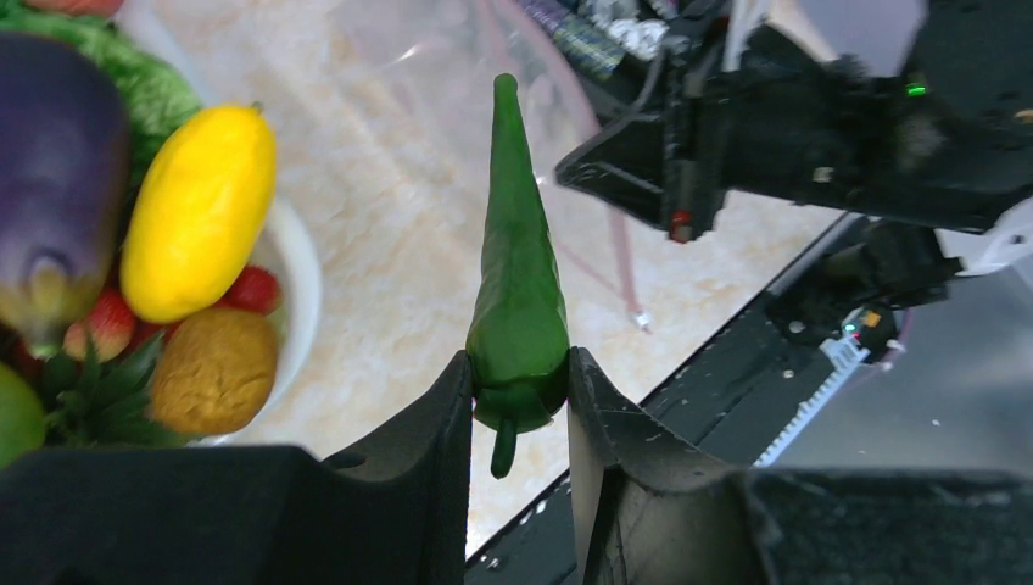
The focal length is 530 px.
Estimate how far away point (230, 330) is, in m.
0.261
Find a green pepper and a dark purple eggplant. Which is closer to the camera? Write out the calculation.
Green pepper: pixel (518, 340), depth ≈ 14.7 cm
Dark purple eggplant: pixel (62, 109), depth ≈ 22.6 cm
Comparison: 14.7 < 22.6
Closer: green pepper
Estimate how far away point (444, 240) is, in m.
0.490
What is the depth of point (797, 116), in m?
0.214
